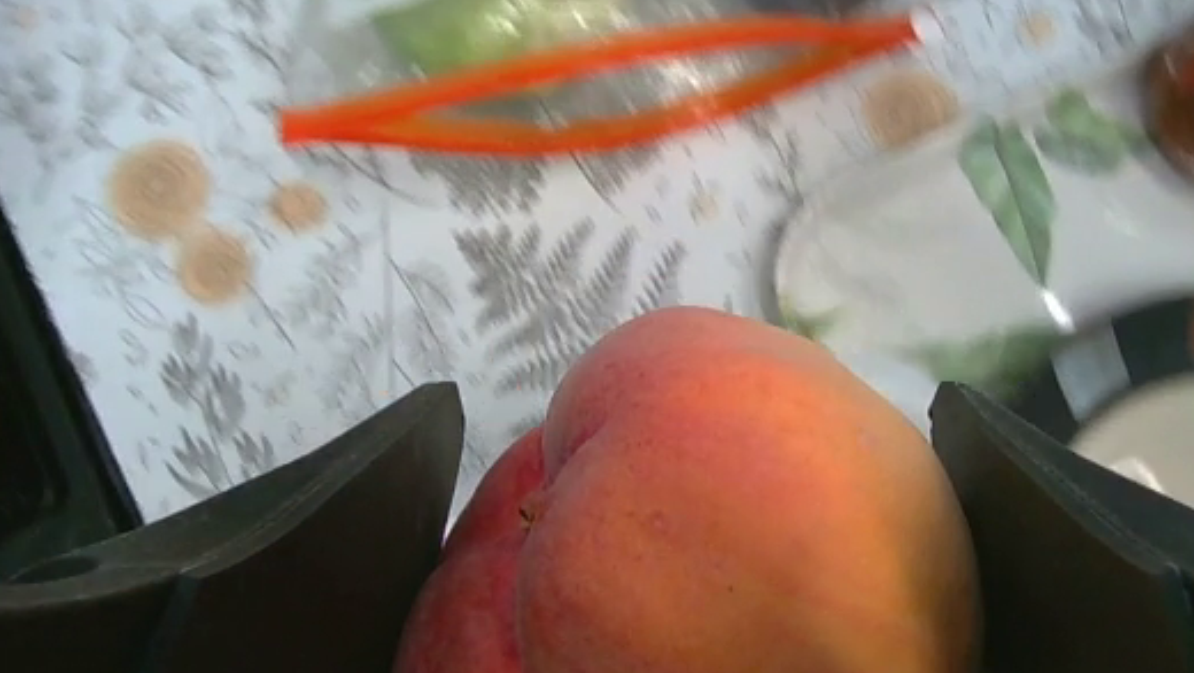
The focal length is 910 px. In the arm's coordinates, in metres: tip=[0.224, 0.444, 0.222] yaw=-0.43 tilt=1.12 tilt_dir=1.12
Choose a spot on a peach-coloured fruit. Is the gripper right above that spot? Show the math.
Peach-coloured fruit: pixel (696, 619)
Spot straight below the gripper: (697, 406)
Gap right in the image ~ -0.001 m
Gap up in the image ~ -0.028 m
Image right, in the arm's axes = (cos(yaw), sin(yaw)) = (cos(-0.43), sin(-0.43)) = (0.909, -0.417)
Image up, in the arm's axes = (-sin(yaw), cos(yaw)) = (0.417, 0.909)
Move = gap right * image right + gap up * image up = -0.001 * (0.909, -0.417) + (-0.028) * (0.417, 0.909) = (-0.013, -0.025) m
New position = tip + move = (0.224, 0.444) + (-0.013, -0.025) = (0.211, 0.419) m
Length of the move = sqrt((-0.013)**2 + (-0.025)**2) = 0.028 m
Lined up (within 0.02 m)? 0.028 >= 0.02, so no
